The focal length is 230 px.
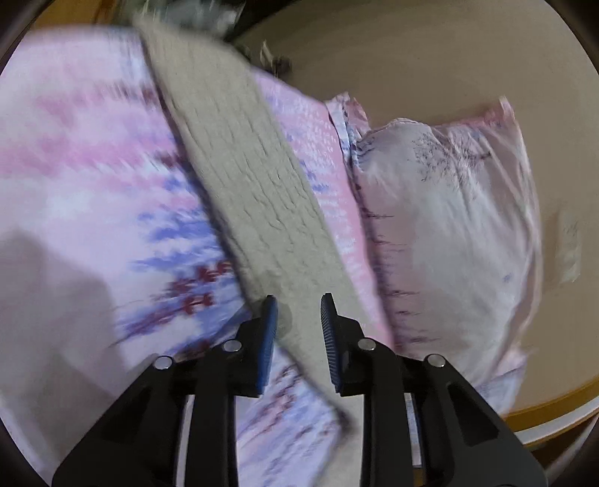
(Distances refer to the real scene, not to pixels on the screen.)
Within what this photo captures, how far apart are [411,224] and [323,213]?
0.14m

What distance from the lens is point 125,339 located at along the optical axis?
0.06m

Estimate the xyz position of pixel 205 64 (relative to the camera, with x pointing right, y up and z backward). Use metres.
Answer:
(-0.053, 0.102, -0.094)

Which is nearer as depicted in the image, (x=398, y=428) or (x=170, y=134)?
(x=398, y=428)

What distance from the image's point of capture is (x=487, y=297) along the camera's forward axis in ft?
0.85

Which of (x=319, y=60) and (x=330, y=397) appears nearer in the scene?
(x=330, y=397)

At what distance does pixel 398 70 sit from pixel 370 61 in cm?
6.9

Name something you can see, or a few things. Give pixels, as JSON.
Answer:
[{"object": "pink floral bedsheet", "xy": [75, 187]}, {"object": "beige headboard", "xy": [411, 56]}]

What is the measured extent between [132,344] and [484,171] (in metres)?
0.41

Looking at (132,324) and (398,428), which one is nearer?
(398,428)

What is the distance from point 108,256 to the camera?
60mm

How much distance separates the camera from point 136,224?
71mm

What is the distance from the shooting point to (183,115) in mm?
84

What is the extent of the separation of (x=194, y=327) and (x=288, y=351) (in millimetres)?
68

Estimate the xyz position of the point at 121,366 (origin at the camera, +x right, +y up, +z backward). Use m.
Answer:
(-0.064, -0.044, -0.056)

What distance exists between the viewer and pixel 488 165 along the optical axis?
248 millimetres

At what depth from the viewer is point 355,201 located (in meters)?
0.29

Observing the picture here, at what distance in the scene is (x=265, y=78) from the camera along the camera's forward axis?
15.4 cm
